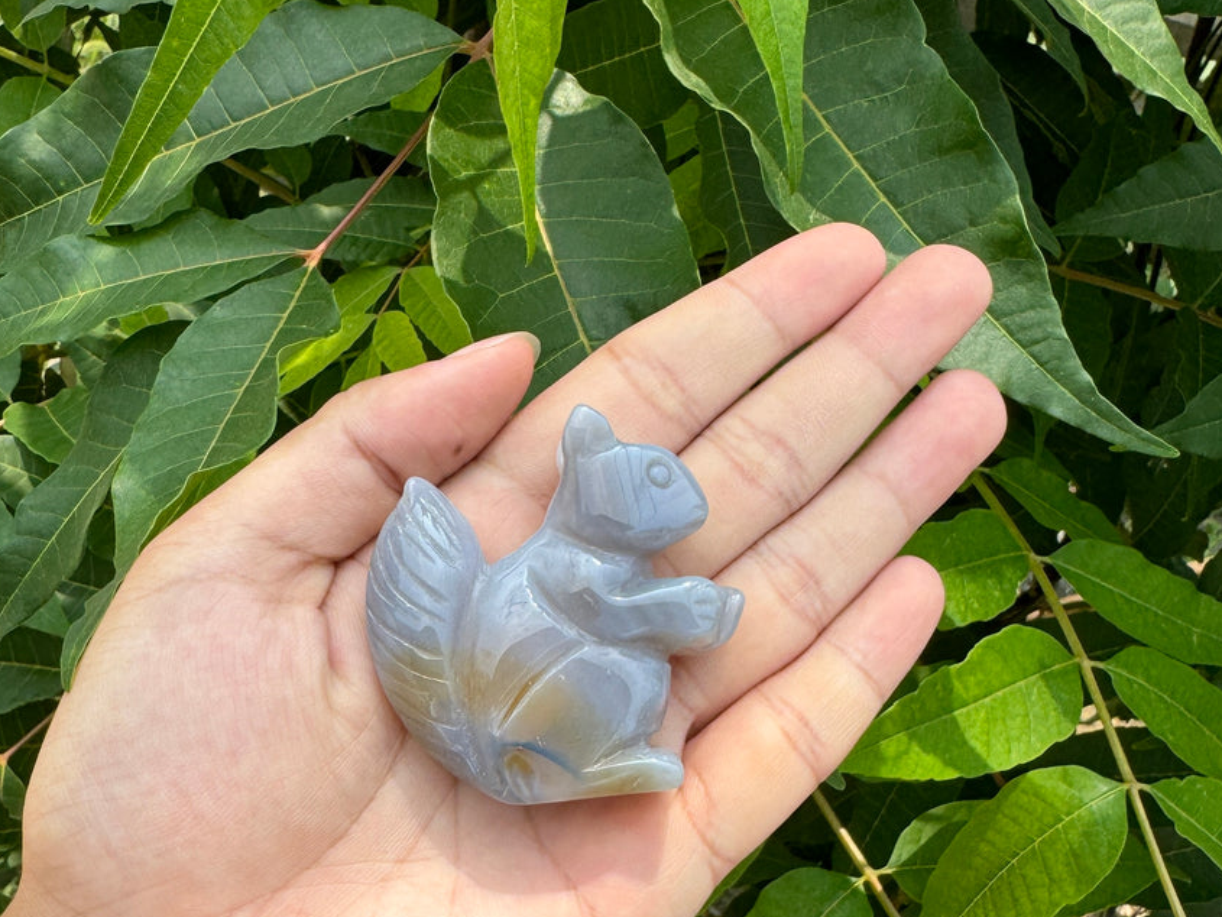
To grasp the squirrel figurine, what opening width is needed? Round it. 0.06 meters
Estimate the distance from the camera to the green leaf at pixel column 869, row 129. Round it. 0.29 meters
